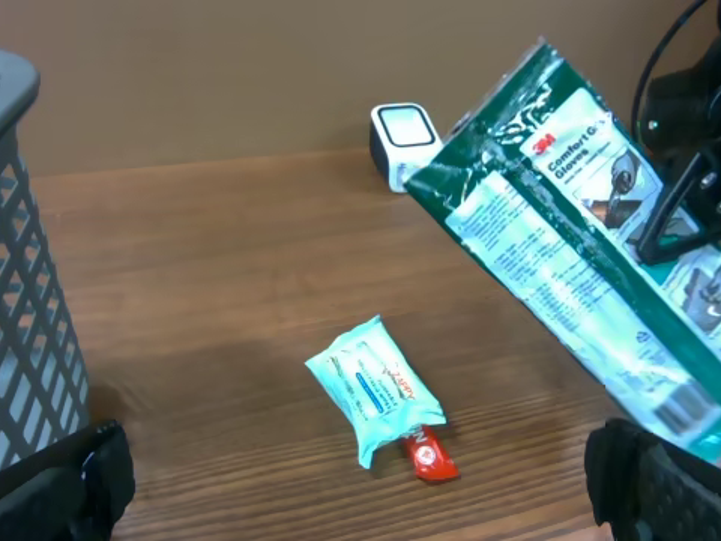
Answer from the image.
The packet @ 606,257 appears at a camera distance of three hundred eighteen millimetres.
Between the spot at pixel 305,442 and the spot at pixel 329,250, the one that lies farther from the camera is the spot at pixel 329,250.
The distance between the camera and the spot at pixel 74,347 comes out to three hundred sixty-three millimetres.
Of the spot at pixel 263,501 and the spot at pixel 427,376, the one sitting further away is the spot at pixel 427,376.
